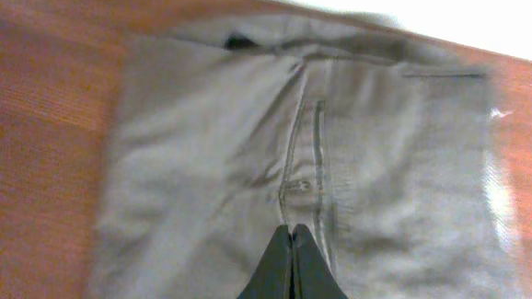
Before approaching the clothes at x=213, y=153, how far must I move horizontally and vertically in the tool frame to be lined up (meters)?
Left: 0.064 m; down: 0.044 m
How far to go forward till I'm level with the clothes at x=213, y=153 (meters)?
Around 0.133 m
